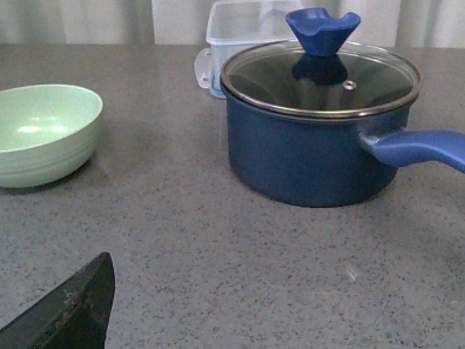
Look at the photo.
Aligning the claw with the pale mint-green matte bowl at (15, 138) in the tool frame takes 0.252 m left and 0.142 m down.
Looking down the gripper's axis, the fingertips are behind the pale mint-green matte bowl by 0.334 m.
